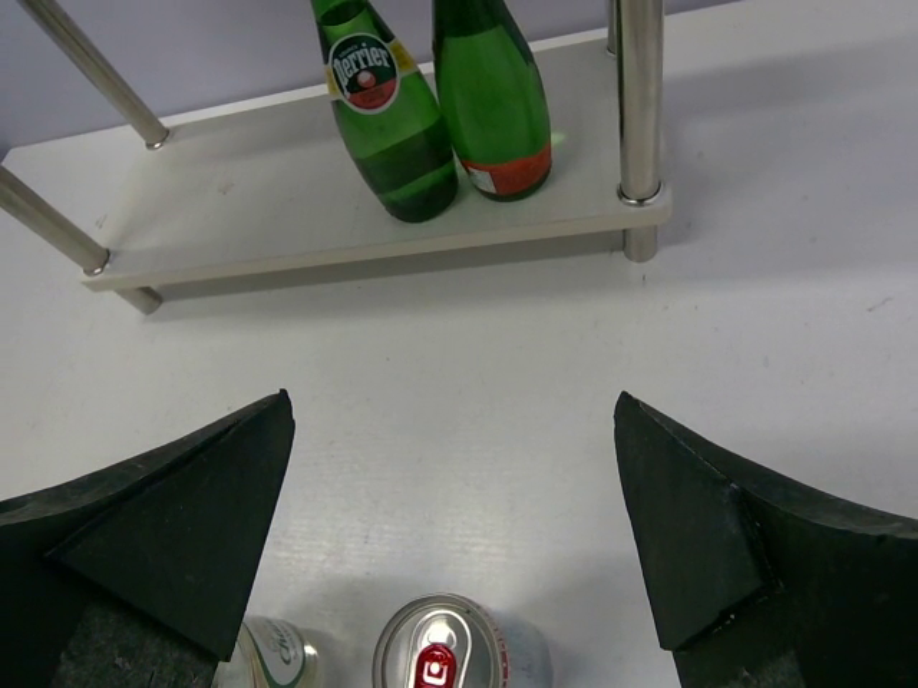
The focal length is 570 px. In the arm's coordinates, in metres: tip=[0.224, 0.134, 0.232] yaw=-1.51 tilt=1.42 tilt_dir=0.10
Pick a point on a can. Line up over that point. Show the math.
Can: pixel (459, 648)
Going straight down, the gripper lands at: (570, 557)
Offset right in the picture ≈ -0.026 m
Offset up in the picture ≈ -0.053 m
Picture right, in the arm's axes = (cos(yaw), sin(yaw)) = (cos(-1.51), sin(-1.51)) = (0.061, -0.998)
Picture up, in the arm's axes = (-sin(yaw), cos(yaw)) = (0.998, 0.061)
Move = offset right · picture right + offset up · picture up = -0.026 · (0.061, -0.998) + (-0.053) · (0.998, 0.061) = (-0.054, 0.023) m
Goal = tip + move = (0.224, 0.134) + (-0.054, 0.023) = (0.170, 0.157) m
Distance to move = √((-0.054)² + 0.023²) = 0.059 m
Lined up to begin with (within 0.02 m)? 0.059 ≥ 0.02, so no
